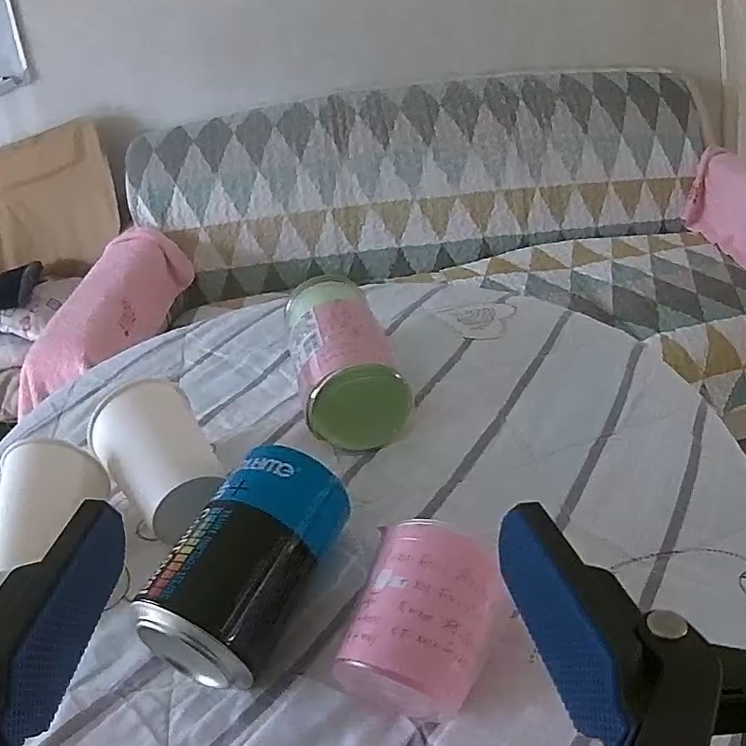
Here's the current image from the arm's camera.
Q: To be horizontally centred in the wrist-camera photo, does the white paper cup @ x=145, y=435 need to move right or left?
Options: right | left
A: right
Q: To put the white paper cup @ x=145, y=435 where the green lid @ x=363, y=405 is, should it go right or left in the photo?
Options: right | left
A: right
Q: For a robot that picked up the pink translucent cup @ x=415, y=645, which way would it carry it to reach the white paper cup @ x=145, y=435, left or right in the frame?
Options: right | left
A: left
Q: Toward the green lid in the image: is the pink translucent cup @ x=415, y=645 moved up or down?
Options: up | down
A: up
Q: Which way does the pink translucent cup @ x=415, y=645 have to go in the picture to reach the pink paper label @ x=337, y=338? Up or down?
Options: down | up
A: up
